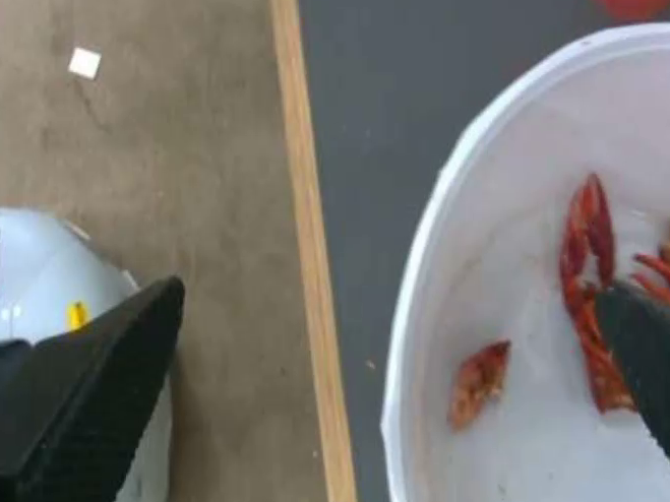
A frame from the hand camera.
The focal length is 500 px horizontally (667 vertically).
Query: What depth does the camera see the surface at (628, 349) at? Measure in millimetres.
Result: Roughly 105 mm.
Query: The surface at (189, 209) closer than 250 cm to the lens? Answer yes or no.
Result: yes
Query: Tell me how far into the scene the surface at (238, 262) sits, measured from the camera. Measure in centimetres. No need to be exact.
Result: It's about 107 cm away.
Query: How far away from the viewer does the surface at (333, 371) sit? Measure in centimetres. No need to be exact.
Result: I'd say 27 cm.
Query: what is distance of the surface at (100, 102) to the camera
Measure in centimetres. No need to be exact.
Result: Roughly 114 cm from the viewpoint.
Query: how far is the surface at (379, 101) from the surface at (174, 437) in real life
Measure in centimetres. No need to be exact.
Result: About 87 cm apart.
